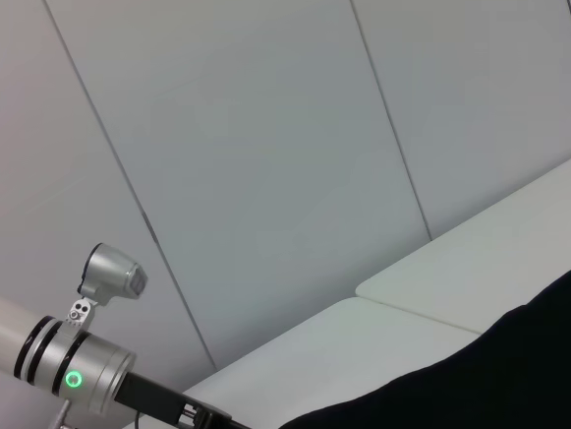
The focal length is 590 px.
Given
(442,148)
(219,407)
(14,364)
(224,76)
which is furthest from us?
(442,148)

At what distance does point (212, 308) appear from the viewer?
83.4 centimetres

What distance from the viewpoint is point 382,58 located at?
34.88 inches

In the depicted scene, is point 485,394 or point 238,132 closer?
point 485,394

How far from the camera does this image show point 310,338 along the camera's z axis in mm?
762

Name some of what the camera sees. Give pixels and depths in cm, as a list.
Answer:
- shirt (472, 392): 51.5 cm
- pale panelled wall (256, 155): 83.1 cm

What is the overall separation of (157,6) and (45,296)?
0.391 meters

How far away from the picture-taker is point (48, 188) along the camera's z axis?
0.737 meters

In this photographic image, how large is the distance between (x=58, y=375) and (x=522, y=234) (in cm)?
62.4

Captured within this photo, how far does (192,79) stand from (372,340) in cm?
40.5

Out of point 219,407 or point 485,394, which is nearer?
point 485,394

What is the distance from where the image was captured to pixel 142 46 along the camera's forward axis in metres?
0.757

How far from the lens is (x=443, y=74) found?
928 millimetres

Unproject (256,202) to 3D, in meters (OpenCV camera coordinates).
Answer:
(-0.040, -0.017, 0.839)

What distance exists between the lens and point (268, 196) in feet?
2.772

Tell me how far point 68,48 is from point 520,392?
0.617m

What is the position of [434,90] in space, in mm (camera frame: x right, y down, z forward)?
(231, -192, 926)

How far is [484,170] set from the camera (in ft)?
3.216
